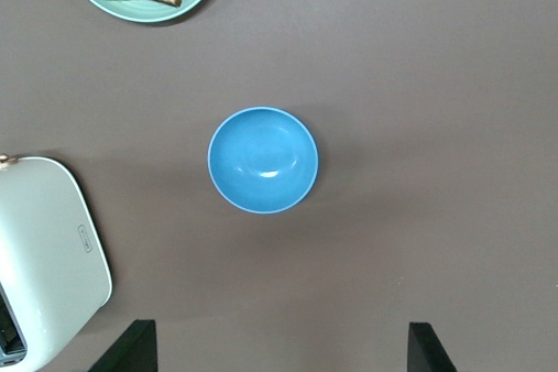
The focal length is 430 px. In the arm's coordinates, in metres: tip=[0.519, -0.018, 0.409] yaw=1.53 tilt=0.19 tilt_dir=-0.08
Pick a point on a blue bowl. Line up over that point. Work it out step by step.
Blue bowl: pixel (262, 153)
Spot straight below the gripper: (305, 134)
Error right in the picture ≈ -0.058 m
Error up in the picture ≈ -0.028 m
Picture right, in the arm's axes = (cos(yaw), sin(yaw)) = (cos(1.53), sin(1.53)) = (0.041, 0.999)
Picture up, in the arm's axes = (-sin(yaw), cos(yaw)) = (-0.999, 0.041)
Move = error right × picture right + error up × picture up = -0.058 × (0.041, 0.999) + (-0.028) × (-0.999, 0.041) = (0.026, -0.059) m
New position = tip + move = (0.519, -0.018) + (0.026, -0.059) = (0.545, -0.077) m
Length of the move = √(0.026² + (-0.059)²) = 0.064 m
Lined up before the move (within 0.02 m)? 0.064 ≥ 0.02, so no
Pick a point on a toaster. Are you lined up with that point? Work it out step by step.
Toaster: pixel (33, 272)
Spot straight below the gripper: (305, 134)
Error right in the picture ≈ -0.294 m
Error up in the picture ≈ -0.123 m
Picture right, in the arm's axes = (cos(yaw), sin(yaw)) = (cos(1.53), sin(1.53)) = (0.041, 0.999)
Picture up, in the arm's axes = (-sin(yaw), cos(yaw)) = (-0.999, 0.041)
Move = error right × picture right + error up × picture up = -0.294 × (0.041, 0.999) + (-0.123) × (-0.999, 0.041) = (0.111, -0.299) m
New position = tip + move = (0.519, -0.018) + (0.111, -0.299) = (0.630, -0.317) m
Length of the move = √(0.111² + (-0.299)²) = 0.319 m
Lined up (within 0.02 m)? 0.319 ≥ 0.02, so no
